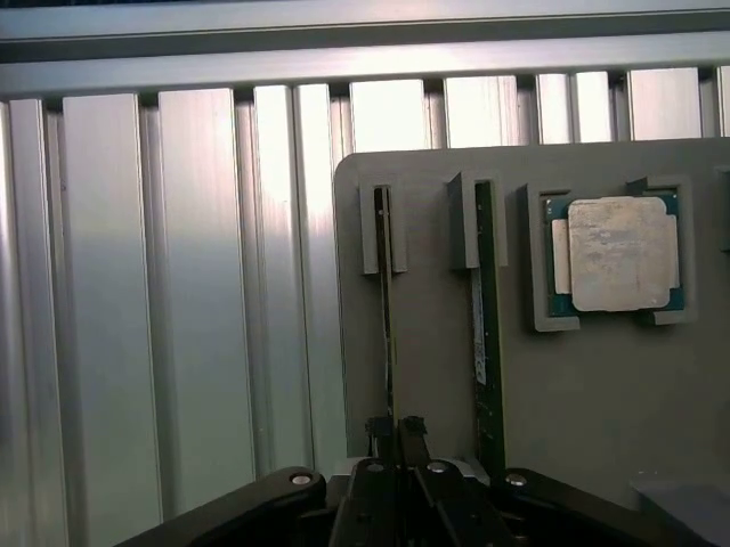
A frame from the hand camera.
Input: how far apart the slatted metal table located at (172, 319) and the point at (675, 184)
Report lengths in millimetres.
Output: About 208 millimeters.
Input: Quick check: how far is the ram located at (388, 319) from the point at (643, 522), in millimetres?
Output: About 100 millimeters.
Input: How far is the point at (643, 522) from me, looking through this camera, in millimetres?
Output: About 83 millimeters.
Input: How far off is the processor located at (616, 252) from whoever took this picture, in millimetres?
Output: About 168 millimeters.
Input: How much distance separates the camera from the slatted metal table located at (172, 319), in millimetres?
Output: About 186 millimeters.
